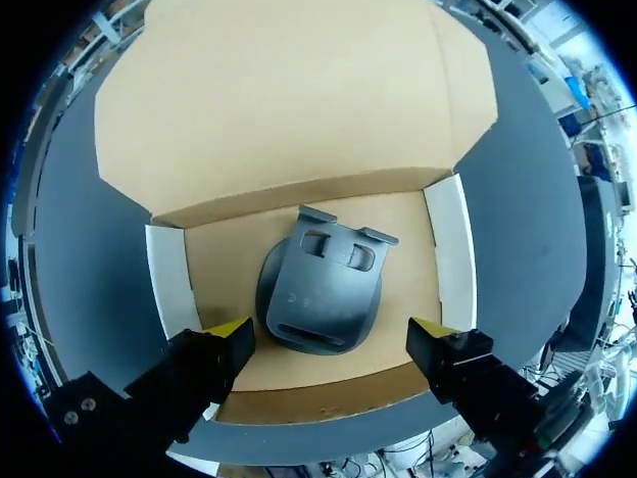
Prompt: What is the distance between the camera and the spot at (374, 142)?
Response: 10.5 centimetres.

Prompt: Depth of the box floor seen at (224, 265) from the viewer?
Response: 14.3 centimetres.

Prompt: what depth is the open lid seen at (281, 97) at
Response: 9.1 centimetres.

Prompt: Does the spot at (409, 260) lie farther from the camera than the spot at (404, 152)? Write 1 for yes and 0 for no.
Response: 1

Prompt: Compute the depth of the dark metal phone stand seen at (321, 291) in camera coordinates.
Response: 12.6 centimetres.

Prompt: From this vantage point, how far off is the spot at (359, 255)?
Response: 13.6 centimetres.

